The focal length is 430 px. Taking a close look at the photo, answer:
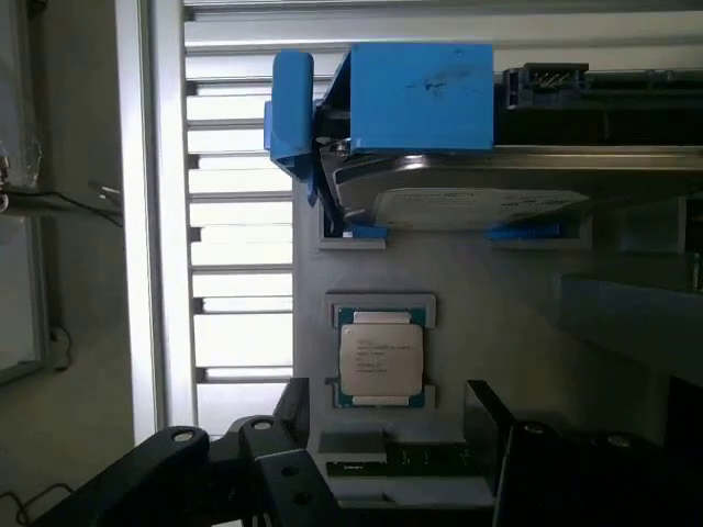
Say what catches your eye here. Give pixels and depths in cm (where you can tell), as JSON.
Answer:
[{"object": "hard drive", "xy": [472, 203]}, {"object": "cpu", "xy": [381, 358], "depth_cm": 22.1}]

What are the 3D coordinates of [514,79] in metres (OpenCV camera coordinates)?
(0.032, -0.037, 0.083)

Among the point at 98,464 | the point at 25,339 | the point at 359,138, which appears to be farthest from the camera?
the point at 98,464

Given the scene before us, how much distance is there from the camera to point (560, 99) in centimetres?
8.1

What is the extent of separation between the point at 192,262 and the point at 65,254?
1037 millimetres

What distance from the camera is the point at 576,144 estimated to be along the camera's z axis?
0.082 metres

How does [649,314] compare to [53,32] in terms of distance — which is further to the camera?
[53,32]

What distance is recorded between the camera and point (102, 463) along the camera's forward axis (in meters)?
1.101

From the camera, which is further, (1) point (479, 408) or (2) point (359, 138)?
(1) point (479, 408)

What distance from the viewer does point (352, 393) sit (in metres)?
0.222

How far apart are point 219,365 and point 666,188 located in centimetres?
21.9

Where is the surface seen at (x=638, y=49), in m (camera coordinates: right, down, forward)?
(0.155, -0.118, 0.230)

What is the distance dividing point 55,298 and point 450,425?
1158 mm

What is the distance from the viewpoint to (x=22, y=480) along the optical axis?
111.5 centimetres

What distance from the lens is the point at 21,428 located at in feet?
3.609

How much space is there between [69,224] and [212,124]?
1.035 metres

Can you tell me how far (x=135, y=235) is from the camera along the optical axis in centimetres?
23.9

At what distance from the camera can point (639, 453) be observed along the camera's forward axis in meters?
0.092
